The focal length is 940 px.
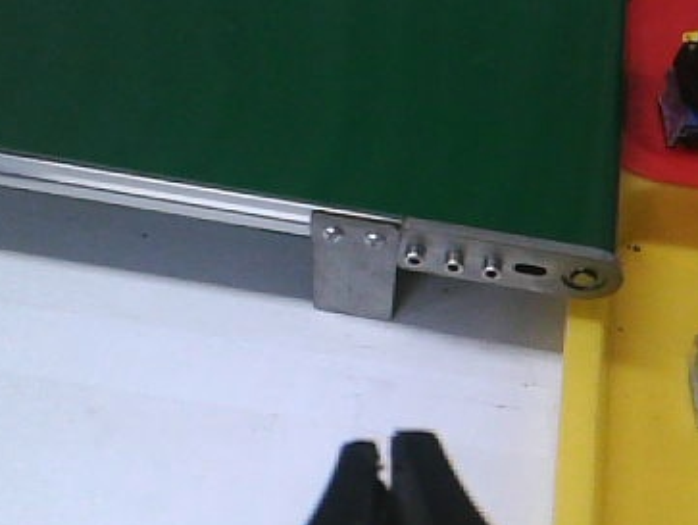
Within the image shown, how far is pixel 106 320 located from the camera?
39.7cm

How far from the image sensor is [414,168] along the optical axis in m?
0.35

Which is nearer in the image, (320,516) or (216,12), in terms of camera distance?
(320,516)

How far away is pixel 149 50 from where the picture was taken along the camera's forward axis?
0.38m

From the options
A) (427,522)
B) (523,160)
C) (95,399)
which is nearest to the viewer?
(427,522)

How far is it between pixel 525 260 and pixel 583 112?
0.230 ft

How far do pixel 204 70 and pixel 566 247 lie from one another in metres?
0.16

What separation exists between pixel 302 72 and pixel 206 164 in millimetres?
58

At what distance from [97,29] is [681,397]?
10.95 inches

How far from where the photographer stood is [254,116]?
0.36m

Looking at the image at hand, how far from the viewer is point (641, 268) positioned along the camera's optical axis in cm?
41.1

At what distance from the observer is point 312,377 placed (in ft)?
1.26

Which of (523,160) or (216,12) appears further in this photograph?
(216,12)

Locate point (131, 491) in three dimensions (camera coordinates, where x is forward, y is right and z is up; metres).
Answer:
(0.358, -0.081, -0.085)

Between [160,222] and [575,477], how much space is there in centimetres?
20.9

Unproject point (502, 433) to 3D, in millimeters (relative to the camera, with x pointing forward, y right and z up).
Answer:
(371, 61, -67)

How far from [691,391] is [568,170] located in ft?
0.35

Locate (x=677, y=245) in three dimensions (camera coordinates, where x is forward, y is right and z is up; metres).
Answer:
(0.415, 0.146, 0.008)

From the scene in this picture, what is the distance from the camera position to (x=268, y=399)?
1.243 ft

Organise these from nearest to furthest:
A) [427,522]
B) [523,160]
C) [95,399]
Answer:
[427,522] → [523,160] → [95,399]

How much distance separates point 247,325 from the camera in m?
0.40

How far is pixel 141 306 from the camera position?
1.316 feet
